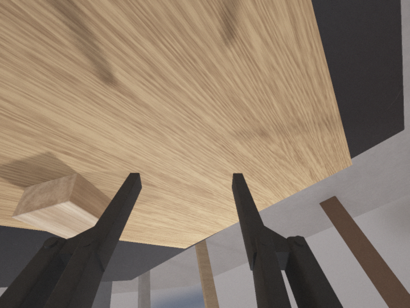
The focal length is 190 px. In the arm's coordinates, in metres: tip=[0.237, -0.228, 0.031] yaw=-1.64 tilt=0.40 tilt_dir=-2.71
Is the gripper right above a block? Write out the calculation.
Block: at (62, 206)
Going straight down, the gripper lands at: (178, 132)
Offset right in the image: about -0.107 m
Offset up in the image: about -0.039 m
Image right, in the arm's axes = (cos(yaw), sin(yaw)) = (cos(-1.64), sin(-1.64)) = (-0.069, -0.998)
Image up, in the arm's axes = (-sin(yaw), cos(yaw)) = (0.998, -0.069)
Move = offset right * image right + offset up * image up = -0.107 * (-0.069, -0.998) + (-0.039) * (0.998, -0.069) = (-0.032, 0.109) m
New position = tip + move = (0.237, -0.228) + (-0.032, 0.109) = (0.205, -0.119) m
Distance to move = sqrt((-0.032)^2 + 0.109^2) = 0.114 m
Lined up (within 0.02 m)? 0.114 >= 0.02, so no
